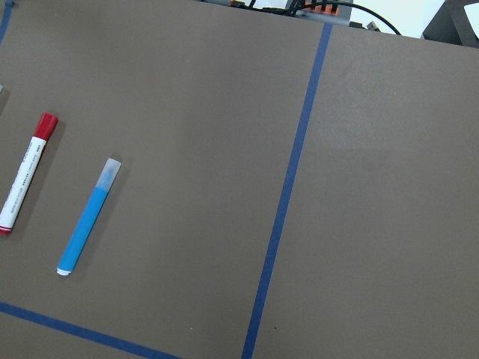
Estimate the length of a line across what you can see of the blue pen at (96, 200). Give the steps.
True size ~ 13.3 cm
Opposite edges: (62, 274), (115, 160)
Apparent size = sqrt((115 - 62)**2 + (274 - 160)**2) = 126 px
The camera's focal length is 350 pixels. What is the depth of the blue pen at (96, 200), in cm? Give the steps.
Depth = focal length * true size / apparent size = 350 * 13.3 / 126 = 36.9 cm
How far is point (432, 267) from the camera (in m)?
0.345
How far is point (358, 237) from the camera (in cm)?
35.7
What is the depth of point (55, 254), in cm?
37.9
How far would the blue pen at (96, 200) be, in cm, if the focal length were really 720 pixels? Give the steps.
Depth = focal length * true size / apparent size = 720 * 13.3 / 126 = 76.0 cm
